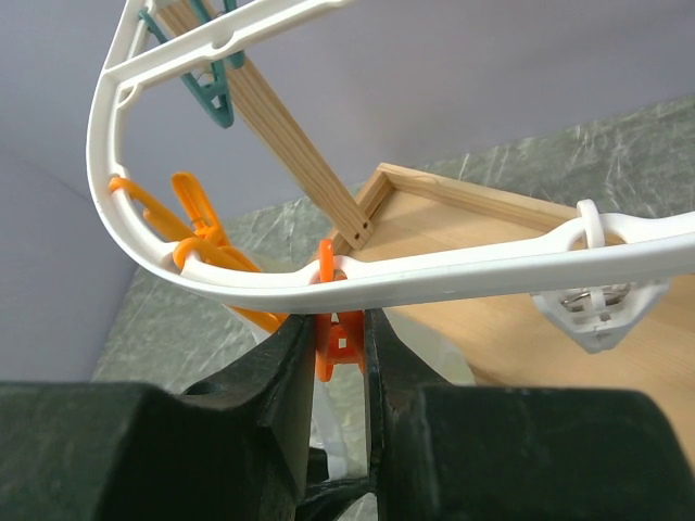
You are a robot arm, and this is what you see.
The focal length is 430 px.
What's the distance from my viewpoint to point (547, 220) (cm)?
51.9
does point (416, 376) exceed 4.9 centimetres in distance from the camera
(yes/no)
Yes
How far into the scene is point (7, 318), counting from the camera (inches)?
30.2
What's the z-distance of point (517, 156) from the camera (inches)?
25.1
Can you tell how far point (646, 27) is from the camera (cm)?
49.9
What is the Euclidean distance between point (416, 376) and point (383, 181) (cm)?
62.7
